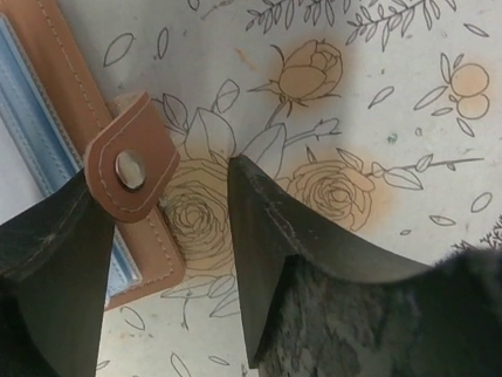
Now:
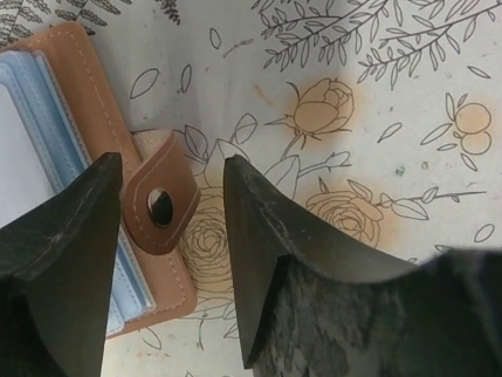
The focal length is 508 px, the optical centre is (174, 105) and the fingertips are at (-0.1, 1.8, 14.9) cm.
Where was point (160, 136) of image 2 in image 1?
[133, 97]
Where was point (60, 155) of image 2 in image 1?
[30, 124]
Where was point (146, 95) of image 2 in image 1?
[121, 62]
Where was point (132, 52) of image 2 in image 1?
[105, 16]
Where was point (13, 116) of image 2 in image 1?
out of view
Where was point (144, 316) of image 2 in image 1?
[130, 290]
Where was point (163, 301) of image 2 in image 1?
[150, 273]
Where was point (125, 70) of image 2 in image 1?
[98, 36]
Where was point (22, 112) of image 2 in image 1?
out of view
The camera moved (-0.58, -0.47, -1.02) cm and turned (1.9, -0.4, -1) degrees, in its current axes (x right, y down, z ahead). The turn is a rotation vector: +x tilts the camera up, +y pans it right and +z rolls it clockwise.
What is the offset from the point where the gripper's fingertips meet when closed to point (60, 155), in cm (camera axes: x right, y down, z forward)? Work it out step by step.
Same point in image 1: (30, 124)
Lens distortion: small
Without the rotation = (30, 124) rotated by (-1.9, 0.4, 1) degrees = (33, 138)
Disparity in x = 33 - 60 = -27 px
Pixels from centre = 33 - 174 = -141 px
Depth = (focal length * move right - pixels from centre * move ahead) / disparity = (508 * (-0.58) - (-141) * (-1.02)) / (-27) = (-294.64 - 143.82) / (-27) = -438.46 / (-27) = 16.2 cm
Right of the camera = (x - centre x) * depth / focal length = (60 - 174) * 16.2 / 508 = -3.6 cm
Down from the camera = (y - centre y) * depth / focal length = (155 - 105) * 16.2 / 508 = 1.6 cm
From the fingertips = (right, down, depth) - fingertips = (-3.6, 1.6, 16.2) - (-0.1, 1.8, 14.9) = (-3.5, -0.2, 1.3) cm
Between the fingers? maybe
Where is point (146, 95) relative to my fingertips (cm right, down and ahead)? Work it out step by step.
Same point in image 1: (121, 62)
Lens distortion: small
Without the rotation = (121, 62) rotated by (-1.9, 0.4, 1) degrees = (125, 78)
Disparity in x = 125 - 146 = -21 px
Pixels from centre = 125 - 174 = -49 px
Depth = (focal length * move right - pixels from centre * move ahead) / disparity = (508 * (-0.58) - (-49) * (-1.02)) / (-21) = (-294.64 - 49.98) / (-21) = -344.62 / (-21) = 16.4 cm
Right of the camera = (x - centre x) * depth / focal length = (146 - 174) * 16.4 / 508 = -0.9 cm
Down from the camera = (y - centre y) * depth / focal length = (95 - 105) * 16.4 / 508 = -0.3 cm
From the fingertips = (right, down, depth) - fingertips = (-0.9, -0.3, 16.4) - (-0.1, 1.8, 14.9) = (-0.8, -2.1, 1.5) cm
Between the fingers? no
